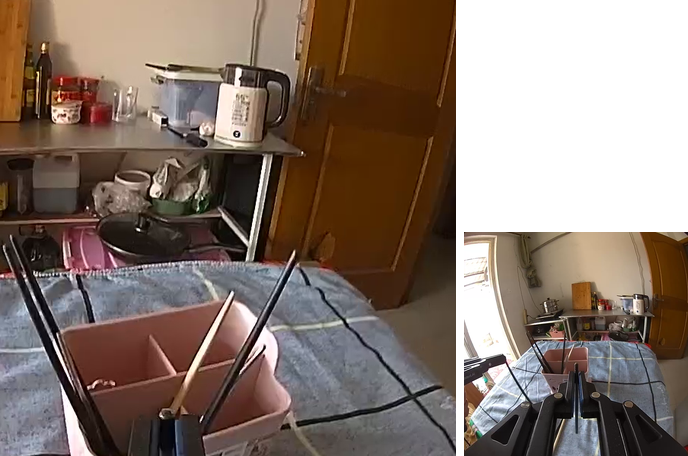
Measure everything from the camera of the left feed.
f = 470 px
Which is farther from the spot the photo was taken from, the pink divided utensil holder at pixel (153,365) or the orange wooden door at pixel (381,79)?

the orange wooden door

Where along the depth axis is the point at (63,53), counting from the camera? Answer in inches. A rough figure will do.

58 inches

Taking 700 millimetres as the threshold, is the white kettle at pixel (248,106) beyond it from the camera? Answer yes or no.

yes

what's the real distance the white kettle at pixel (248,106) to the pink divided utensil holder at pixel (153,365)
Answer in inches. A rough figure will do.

43 inches

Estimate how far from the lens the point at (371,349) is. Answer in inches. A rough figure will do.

22 inches

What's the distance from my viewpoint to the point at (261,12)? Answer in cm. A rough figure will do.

167 centimetres

